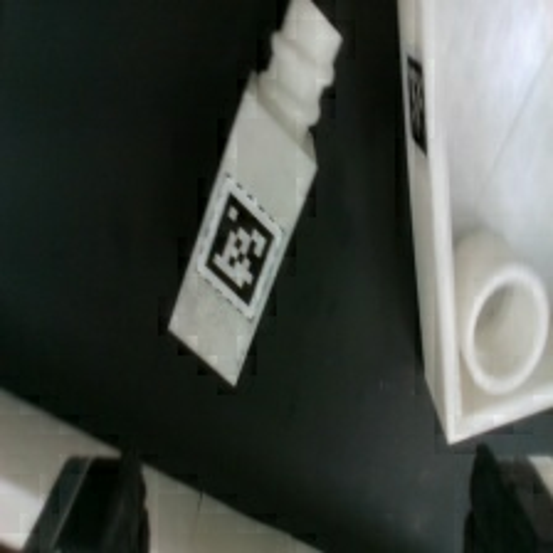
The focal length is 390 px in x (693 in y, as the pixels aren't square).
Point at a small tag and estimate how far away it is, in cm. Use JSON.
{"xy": [240, 245], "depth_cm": 14.9}
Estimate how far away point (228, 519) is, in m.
0.21
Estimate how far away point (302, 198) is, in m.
0.14
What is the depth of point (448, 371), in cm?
15.8
